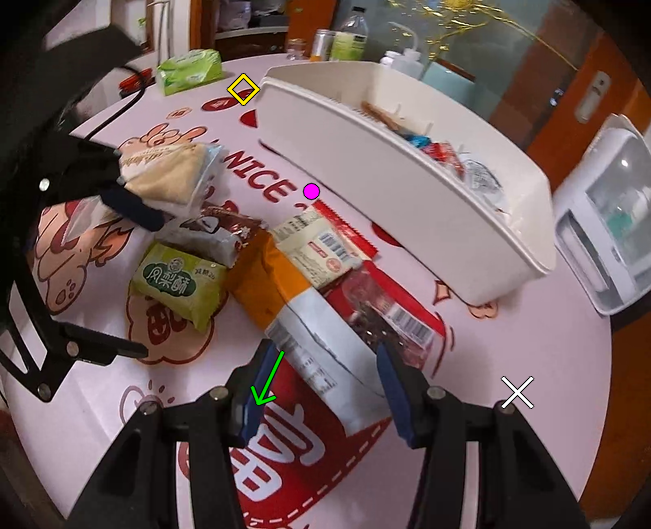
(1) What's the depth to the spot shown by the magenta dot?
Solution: 223 millimetres
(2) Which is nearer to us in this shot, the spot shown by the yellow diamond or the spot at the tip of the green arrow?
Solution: the spot at the tip of the green arrow
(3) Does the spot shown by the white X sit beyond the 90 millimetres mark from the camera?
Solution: yep
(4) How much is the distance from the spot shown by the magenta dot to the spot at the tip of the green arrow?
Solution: 192 millimetres
